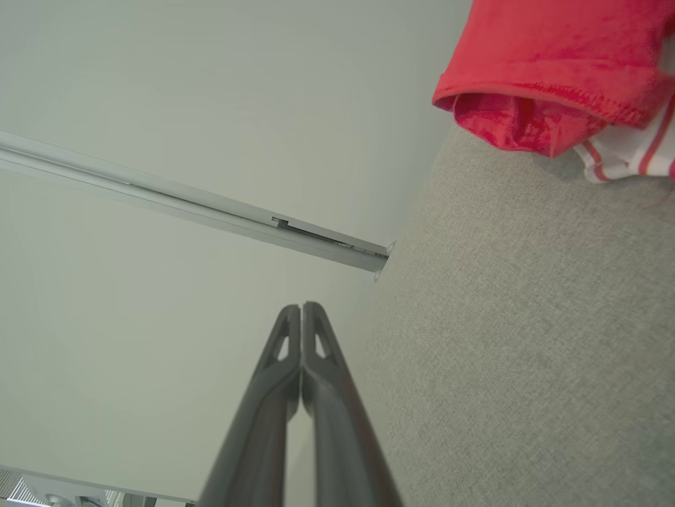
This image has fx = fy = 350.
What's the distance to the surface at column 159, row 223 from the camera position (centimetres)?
About 71.1 cm.
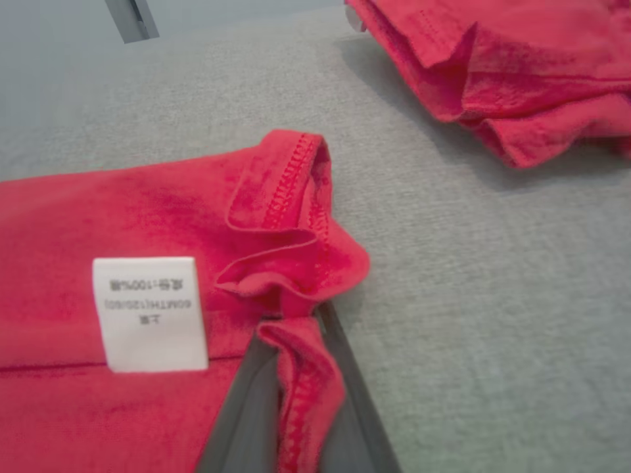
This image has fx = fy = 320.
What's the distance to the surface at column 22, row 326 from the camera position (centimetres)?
About 8.5 cm.
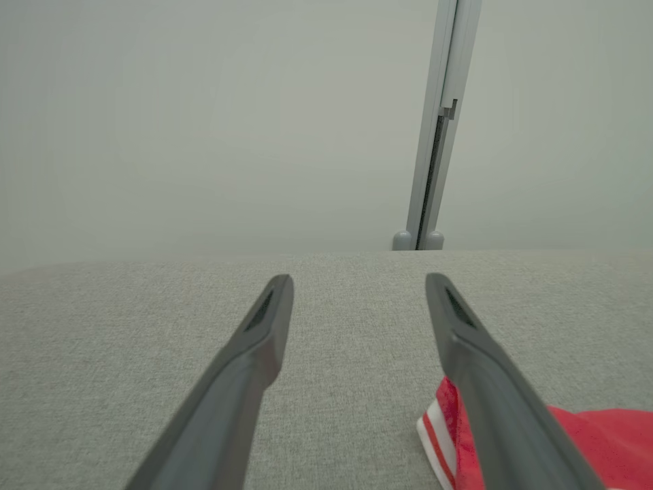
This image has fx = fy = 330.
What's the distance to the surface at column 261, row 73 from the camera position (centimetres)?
About 57.6 cm.
